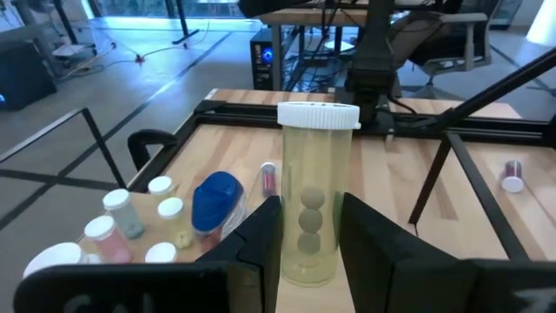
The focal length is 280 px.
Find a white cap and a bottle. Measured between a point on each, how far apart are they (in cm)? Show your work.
White cap: at (317, 116), depth ≈ 8.2 cm
Bottle: at (116, 200), depth ≈ 30.9 cm
Gap across the image ≈ 20.0 cm
Depth gap = 30.9 − 8.2 = 22.7 cm
Distance = √(gap across the image² + depth gap²) = √(20.0² + 22.7²) = 30.3 cm
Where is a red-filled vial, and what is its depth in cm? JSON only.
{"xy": [512, 176], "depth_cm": 44.6}
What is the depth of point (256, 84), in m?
2.64
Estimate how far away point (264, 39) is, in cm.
248.9
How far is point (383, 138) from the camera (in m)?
0.58
